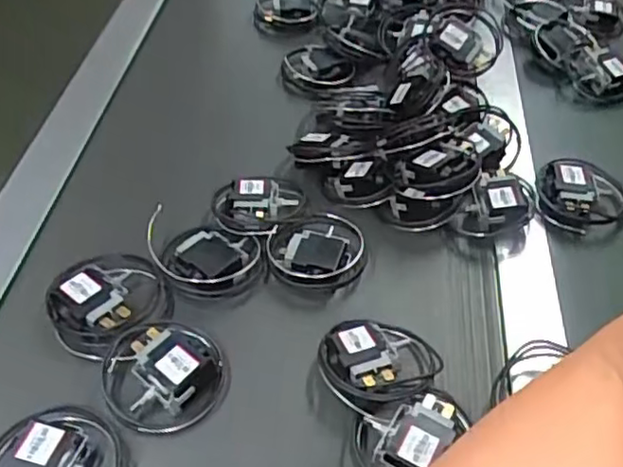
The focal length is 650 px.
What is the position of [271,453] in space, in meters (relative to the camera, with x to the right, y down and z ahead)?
(-0.028, 0.155, 0.457)

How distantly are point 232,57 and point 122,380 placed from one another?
0.57m

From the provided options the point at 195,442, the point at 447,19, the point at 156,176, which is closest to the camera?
the point at 195,442

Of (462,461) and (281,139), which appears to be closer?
(462,461)

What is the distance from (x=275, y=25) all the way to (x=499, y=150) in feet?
1.21

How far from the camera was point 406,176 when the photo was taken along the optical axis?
0.58 meters

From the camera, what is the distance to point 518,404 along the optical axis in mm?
328

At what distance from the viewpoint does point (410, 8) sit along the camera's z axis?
2.592 ft

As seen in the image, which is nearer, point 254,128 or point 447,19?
point 447,19

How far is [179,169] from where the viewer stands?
1185 mm

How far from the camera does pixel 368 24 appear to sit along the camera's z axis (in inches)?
32.81

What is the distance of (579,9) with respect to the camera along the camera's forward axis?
846 mm

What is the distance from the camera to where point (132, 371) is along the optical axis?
0.45m

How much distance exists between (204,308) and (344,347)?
0.413 ft

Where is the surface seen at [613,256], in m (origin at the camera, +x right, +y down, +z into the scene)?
(0.275, 0.021, 0.581)

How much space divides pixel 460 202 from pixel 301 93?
0.24 metres

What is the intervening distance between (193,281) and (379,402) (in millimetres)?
172

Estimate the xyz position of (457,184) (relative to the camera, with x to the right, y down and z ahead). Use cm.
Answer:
(12.5, -4.2, 55.0)

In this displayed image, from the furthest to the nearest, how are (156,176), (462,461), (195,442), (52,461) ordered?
(156,176), (195,442), (52,461), (462,461)

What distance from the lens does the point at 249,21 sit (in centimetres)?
83.0

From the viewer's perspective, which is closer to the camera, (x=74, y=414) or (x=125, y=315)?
(x=74, y=414)

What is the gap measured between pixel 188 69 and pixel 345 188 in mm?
464

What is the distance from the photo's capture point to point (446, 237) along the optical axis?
57.0cm
